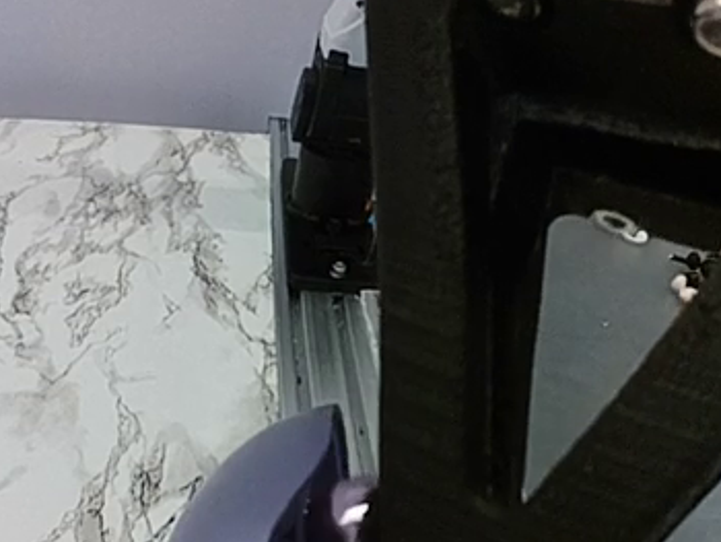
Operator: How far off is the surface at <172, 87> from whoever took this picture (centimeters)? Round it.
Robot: Its depth is about 69 centimetres.
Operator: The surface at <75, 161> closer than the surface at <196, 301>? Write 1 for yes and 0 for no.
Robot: 0
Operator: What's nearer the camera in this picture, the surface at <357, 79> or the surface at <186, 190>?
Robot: Pretty sure it's the surface at <357, 79>.
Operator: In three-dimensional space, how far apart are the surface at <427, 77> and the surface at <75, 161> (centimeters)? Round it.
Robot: It comes to 56 centimetres.
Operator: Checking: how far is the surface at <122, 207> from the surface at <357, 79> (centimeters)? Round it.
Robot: Roughly 21 centimetres.
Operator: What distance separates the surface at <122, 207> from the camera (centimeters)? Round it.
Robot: 51 centimetres, roughly.
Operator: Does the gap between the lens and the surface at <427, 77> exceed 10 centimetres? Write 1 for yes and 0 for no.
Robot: 0
